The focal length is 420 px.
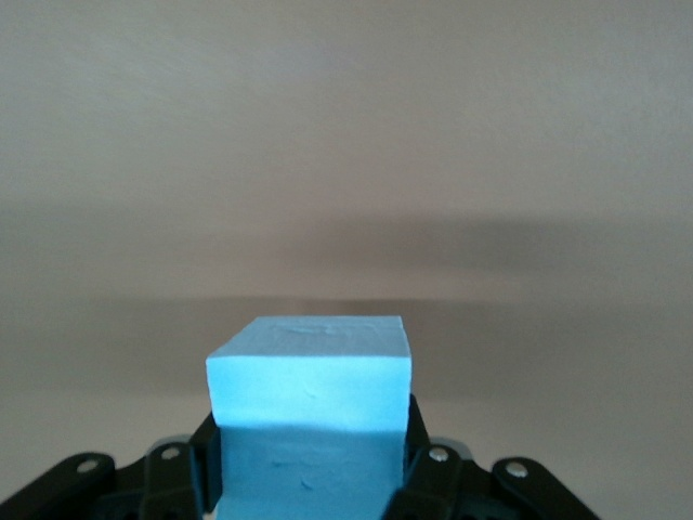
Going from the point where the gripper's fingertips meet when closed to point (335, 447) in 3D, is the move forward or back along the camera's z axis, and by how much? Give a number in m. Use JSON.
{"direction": "back", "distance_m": 0.044}

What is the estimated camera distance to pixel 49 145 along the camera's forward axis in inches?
8.44

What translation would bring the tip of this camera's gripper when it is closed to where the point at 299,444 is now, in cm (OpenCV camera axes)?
(-0.4, -0.7, -4.4)

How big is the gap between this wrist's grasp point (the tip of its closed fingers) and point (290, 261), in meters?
0.09

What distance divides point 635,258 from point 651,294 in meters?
0.03

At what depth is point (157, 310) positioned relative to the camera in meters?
0.24

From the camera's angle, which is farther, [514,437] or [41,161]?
[514,437]

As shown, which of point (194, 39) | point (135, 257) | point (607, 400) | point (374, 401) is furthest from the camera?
point (607, 400)

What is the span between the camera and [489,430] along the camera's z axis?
0.862 feet

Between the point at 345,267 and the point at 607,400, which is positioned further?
the point at 607,400

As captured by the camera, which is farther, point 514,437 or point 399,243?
point 514,437

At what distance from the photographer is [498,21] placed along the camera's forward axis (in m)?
0.21

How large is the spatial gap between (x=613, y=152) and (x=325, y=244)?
163 millimetres

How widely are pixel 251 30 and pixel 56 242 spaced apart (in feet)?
0.50

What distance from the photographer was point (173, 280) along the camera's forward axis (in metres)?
0.23

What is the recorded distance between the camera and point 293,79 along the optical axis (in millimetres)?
210

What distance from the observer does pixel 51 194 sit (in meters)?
0.22

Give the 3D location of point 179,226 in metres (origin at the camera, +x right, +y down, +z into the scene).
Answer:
(-0.092, -0.019, 0.227)

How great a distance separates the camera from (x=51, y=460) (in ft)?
0.85

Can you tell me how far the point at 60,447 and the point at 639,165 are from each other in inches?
14.87

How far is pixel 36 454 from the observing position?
25.8cm

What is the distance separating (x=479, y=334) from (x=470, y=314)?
14 millimetres

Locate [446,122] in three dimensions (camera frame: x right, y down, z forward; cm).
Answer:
(5.1, -7.2, 21.7)

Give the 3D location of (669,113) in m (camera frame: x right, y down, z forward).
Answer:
(0.169, -0.078, 0.218)

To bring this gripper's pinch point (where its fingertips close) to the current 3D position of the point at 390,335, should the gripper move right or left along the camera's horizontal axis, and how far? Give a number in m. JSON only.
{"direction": "right", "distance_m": 0.025}

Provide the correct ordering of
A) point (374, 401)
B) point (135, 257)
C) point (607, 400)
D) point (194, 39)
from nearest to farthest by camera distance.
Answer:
1. point (374, 401)
2. point (194, 39)
3. point (135, 257)
4. point (607, 400)

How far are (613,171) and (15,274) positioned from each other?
33.3 cm
